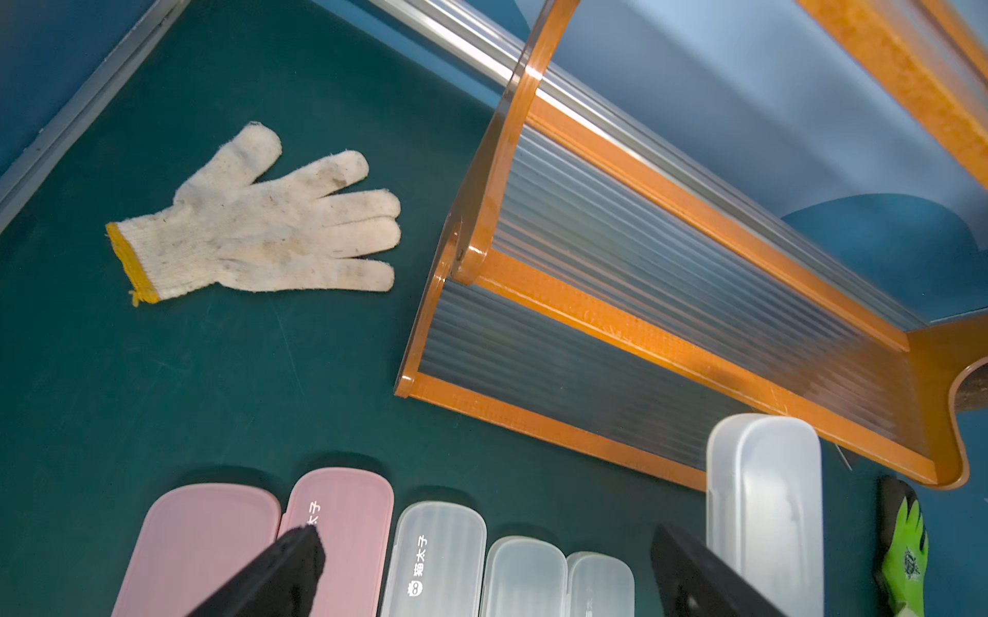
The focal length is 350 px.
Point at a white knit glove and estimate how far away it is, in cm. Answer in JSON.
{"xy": [269, 236], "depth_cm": 28.3}
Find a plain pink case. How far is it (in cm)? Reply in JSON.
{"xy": [345, 500], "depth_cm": 25.6}
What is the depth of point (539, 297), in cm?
19.2
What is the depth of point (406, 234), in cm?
34.0
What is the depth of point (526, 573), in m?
0.29
